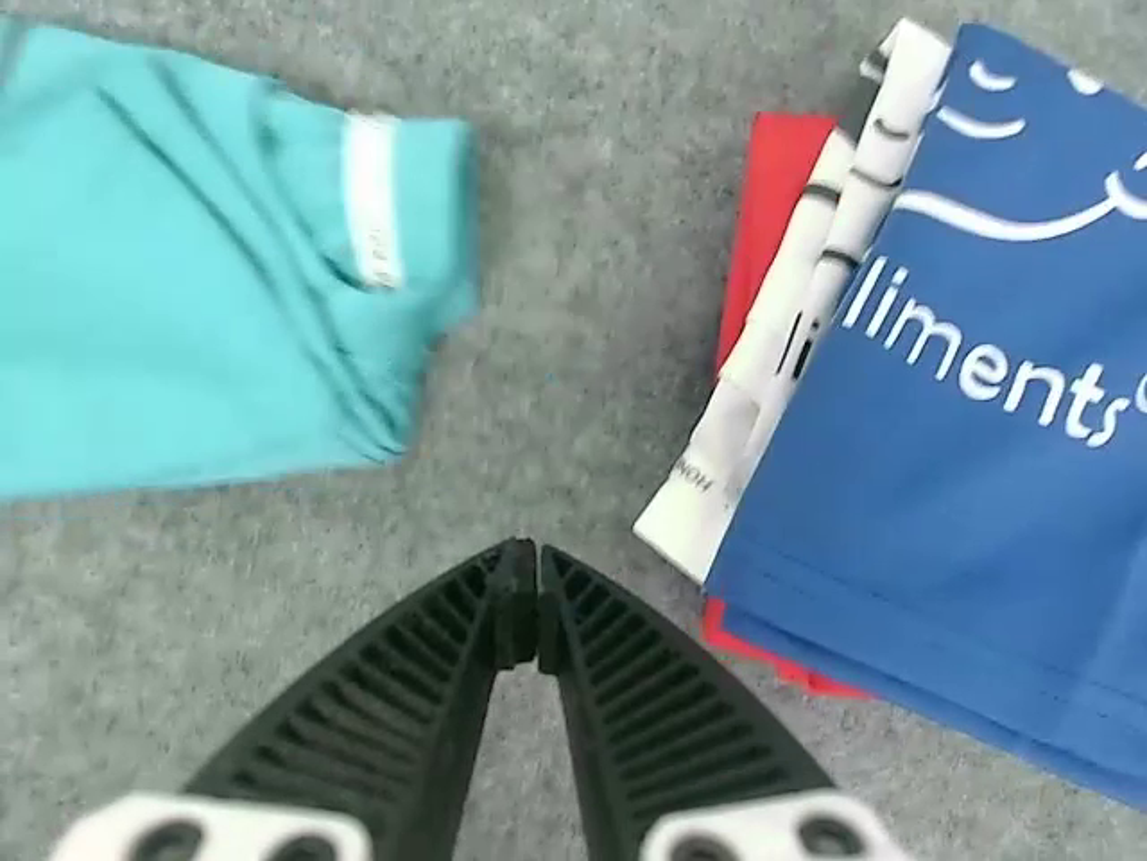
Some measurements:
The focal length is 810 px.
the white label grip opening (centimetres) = 1.3
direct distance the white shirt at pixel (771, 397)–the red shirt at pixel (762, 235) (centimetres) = 4.9
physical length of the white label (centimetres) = 4.5
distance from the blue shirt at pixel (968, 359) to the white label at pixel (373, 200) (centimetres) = 15.9
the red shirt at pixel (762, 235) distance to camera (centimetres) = 23.5
